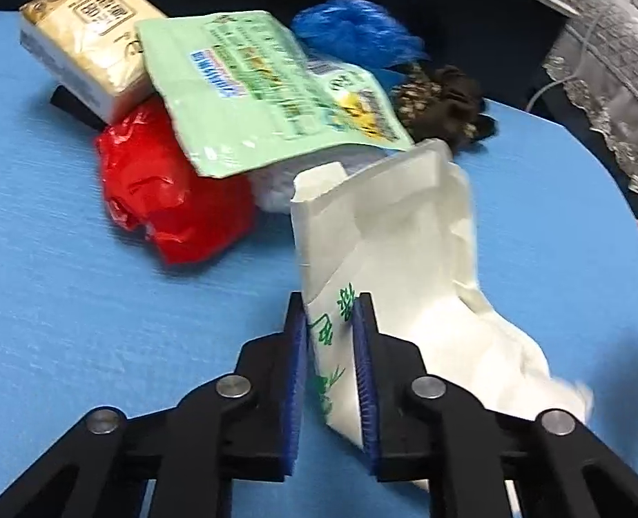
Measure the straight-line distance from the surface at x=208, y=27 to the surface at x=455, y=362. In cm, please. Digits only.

17.3

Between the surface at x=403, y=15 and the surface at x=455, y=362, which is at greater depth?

surface at x=403, y=15

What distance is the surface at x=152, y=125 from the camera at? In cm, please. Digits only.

15.8

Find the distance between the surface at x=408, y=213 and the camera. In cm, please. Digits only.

13.8

